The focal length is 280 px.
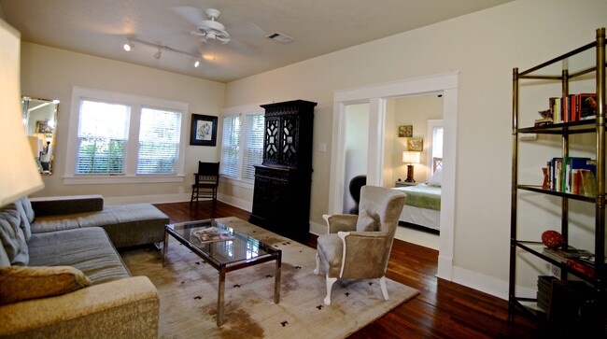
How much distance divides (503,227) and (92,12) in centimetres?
528

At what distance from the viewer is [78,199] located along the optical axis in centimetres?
345

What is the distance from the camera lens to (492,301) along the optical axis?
2.60 meters

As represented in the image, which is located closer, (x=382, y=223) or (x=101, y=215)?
(x=382, y=223)

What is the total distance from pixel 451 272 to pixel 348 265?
4.42ft

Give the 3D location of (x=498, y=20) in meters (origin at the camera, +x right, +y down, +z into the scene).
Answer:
(1.92, -1.47, 2.78)

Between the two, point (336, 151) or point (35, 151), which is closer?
point (35, 151)

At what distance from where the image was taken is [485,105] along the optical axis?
285 centimetres

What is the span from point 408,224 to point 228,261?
12.8 feet

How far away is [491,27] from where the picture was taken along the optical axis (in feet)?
9.26

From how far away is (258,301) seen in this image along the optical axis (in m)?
2.36

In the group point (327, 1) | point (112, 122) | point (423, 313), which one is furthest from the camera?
point (112, 122)

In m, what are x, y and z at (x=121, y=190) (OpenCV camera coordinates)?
(-3.77, 0.43, 5.85)

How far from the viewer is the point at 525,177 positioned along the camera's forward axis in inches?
104

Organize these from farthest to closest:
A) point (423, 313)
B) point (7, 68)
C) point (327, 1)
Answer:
point (327, 1), point (423, 313), point (7, 68)

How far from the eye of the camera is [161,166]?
6.34 m

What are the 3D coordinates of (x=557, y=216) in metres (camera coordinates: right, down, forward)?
(2.20, 0.41, 2.45)

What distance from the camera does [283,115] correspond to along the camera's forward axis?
471 cm

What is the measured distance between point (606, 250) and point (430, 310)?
1.41 m

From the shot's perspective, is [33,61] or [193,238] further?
[33,61]

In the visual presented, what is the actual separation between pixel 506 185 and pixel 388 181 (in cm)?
458

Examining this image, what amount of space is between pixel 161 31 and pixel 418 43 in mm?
3452

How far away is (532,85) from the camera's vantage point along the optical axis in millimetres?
2586
